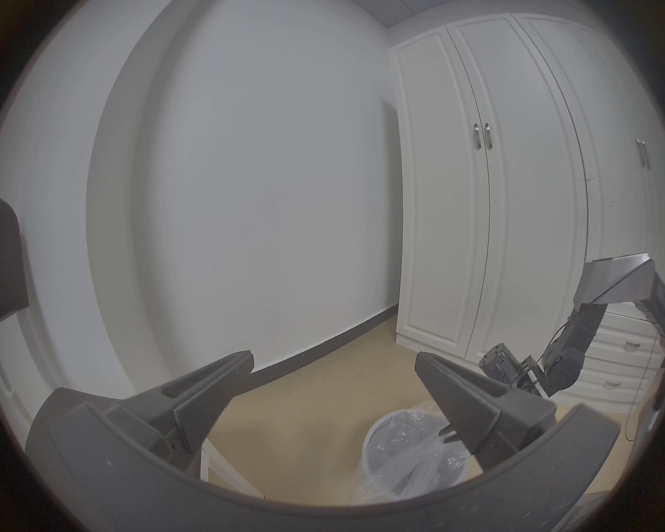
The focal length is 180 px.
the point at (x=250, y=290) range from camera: 0.63 m.
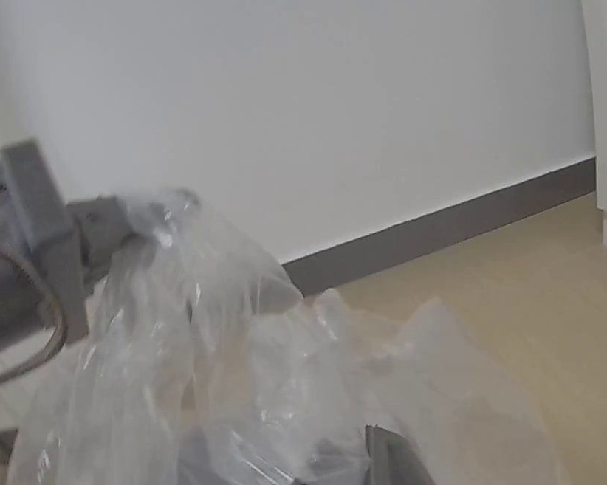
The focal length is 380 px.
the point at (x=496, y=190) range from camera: 0.78 m.
